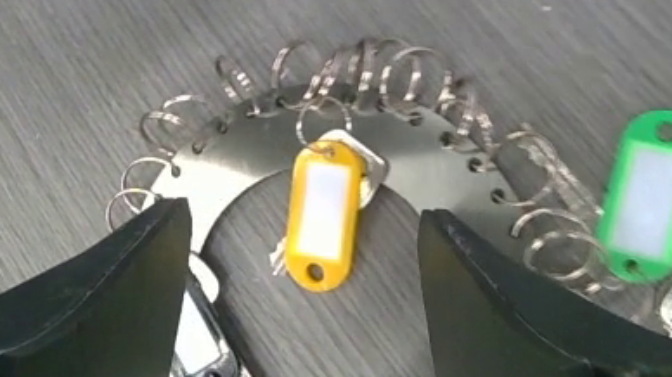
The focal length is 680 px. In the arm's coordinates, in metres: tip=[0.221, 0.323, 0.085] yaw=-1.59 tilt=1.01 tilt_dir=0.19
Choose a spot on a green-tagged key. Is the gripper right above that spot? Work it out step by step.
Green-tagged key: at (652, 194)
Going straight down, the gripper lands at: (371, 219)
Gap right in the picture ≈ 0.080 m
Gap up in the picture ≈ 0.008 m
Picture right, in the arm's axes = (cos(yaw), sin(yaw)) = (cos(-1.59), sin(-1.59)) = (-0.019, -1.000)
Picture up, in the arm's axes = (-sin(yaw), cos(yaw)) = (1.000, -0.019)
Move = gap right × picture right + gap up × picture up = 0.080 × (-0.019, -1.000) + 0.008 × (1.000, -0.019) = (0.006, -0.080) m
Target = tip + move = (0.221, 0.323) + (0.006, -0.080) = (0.227, 0.243) m
Distance to move = √(0.006² + (-0.080)²) = 0.080 m
Lined up (within 0.02 m)? 0.080 ≥ 0.02, so no
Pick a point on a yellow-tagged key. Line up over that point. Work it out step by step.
Yellow-tagged key: at (324, 215)
Going straight down, the gripper lands at: (371, 219)
Gap right in the picture ≈ -0.013 m
Gap up in the picture ≈ 0.002 m
Picture right, in the arm's axes = (cos(yaw), sin(yaw)) = (cos(-1.59), sin(-1.59)) = (-0.019, -1.000)
Picture up, in the arm's axes = (-sin(yaw), cos(yaw)) = (1.000, -0.019)
Move = gap right × picture right + gap up × picture up = -0.013 × (-0.019, -1.000) + 0.002 × (1.000, -0.019) = (0.002, 0.013) m
Target = tip + move = (0.221, 0.323) + (0.002, 0.013) = (0.223, 0.336) m
Distance to move = √(0.002² + 0.013²) = 0.013 m
Lined up before the move (within 0.02 m)? 0.013 < 0.02, so yes
